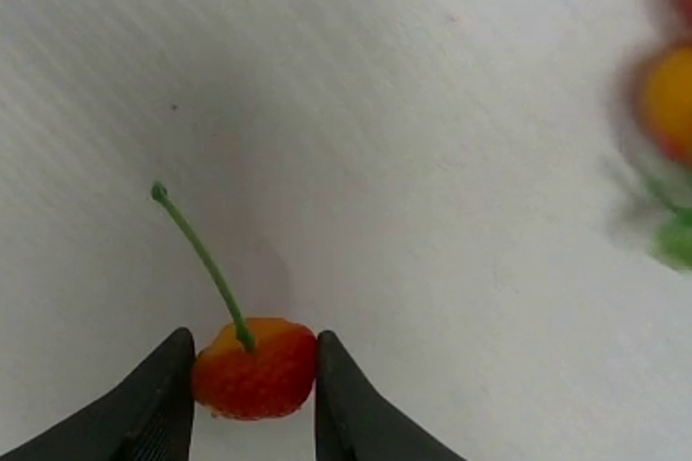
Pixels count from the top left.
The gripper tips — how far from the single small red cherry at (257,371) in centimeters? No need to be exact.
approx. 1 cm
